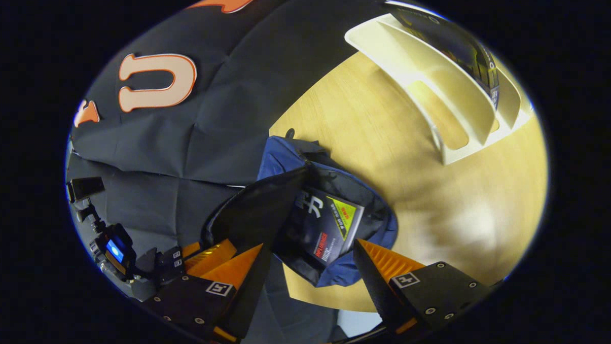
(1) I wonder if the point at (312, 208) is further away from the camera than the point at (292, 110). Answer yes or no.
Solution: no
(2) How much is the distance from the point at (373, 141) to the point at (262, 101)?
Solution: 421 mm
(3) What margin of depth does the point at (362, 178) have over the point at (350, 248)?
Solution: 48 mm
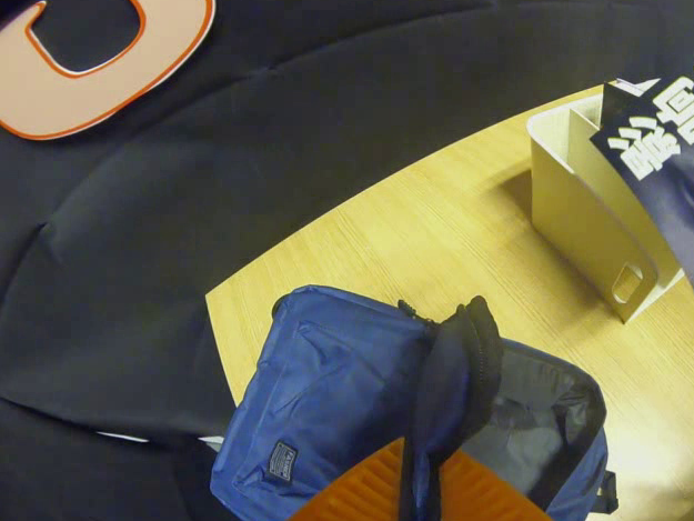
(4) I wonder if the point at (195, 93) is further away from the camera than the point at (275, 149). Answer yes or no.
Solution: no
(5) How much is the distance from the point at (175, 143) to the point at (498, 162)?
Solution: 524 mm
